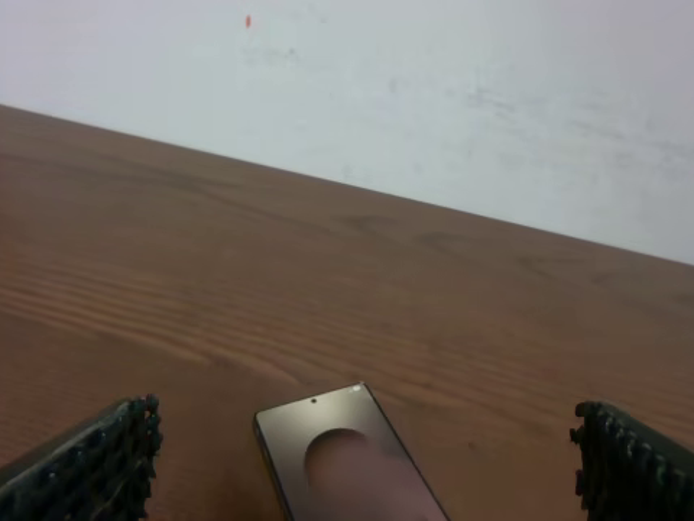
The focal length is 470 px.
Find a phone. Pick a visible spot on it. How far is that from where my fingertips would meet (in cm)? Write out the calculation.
Where the fingertips would meet: at (375, 427), depth ~ 9.5 cm
Phone: at (344, 475), depth ~ 26.0 cm
Forward = object depth - fingertip depth = 26.0 - 9.5 = 16.5 cm
Right of the fingertips ~ -1.8 cm
Down from the fingertips ~ 8.5 cm
Distance = sqrt(forward**2 + right**2 + down**2) = sqrt(16.5**2 + (-1.8)**2 + 8.5**2) = 18.6 cm
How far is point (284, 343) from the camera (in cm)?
34.6
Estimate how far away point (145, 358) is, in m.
0.307
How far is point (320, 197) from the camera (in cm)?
56.6
